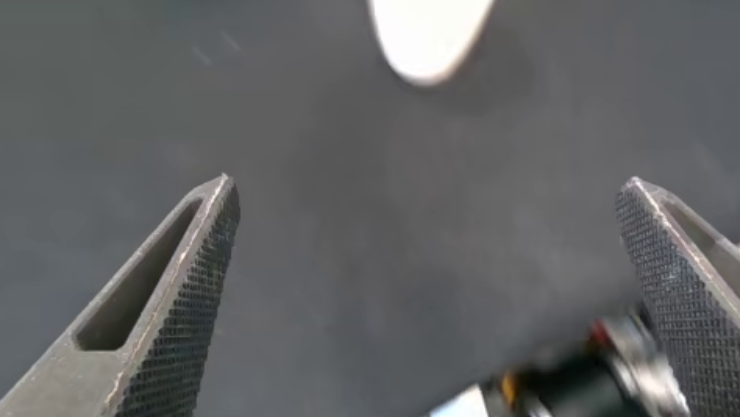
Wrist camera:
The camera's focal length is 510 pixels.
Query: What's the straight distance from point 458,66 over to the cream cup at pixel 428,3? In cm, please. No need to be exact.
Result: 9 centimetres
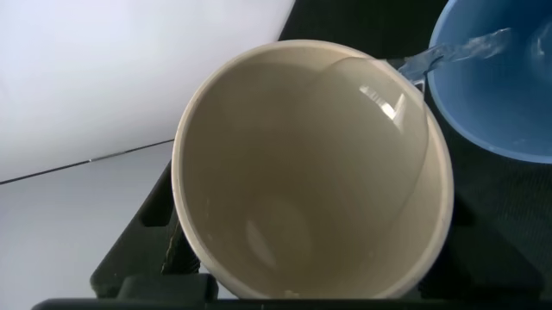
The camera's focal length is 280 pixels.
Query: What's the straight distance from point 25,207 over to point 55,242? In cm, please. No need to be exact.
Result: 6 centimetres
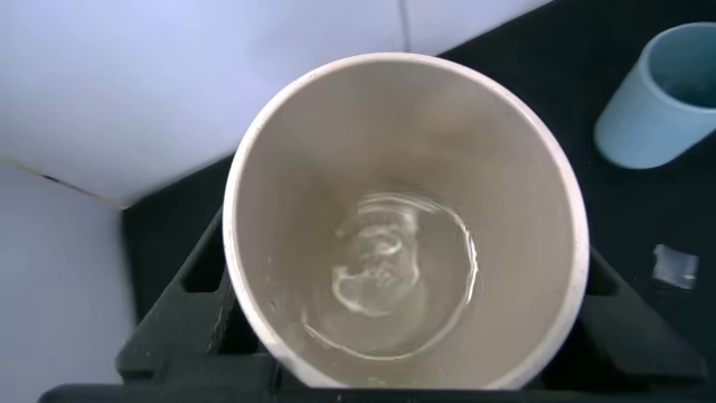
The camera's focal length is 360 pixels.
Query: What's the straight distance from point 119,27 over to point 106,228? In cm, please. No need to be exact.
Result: 24 centimetres
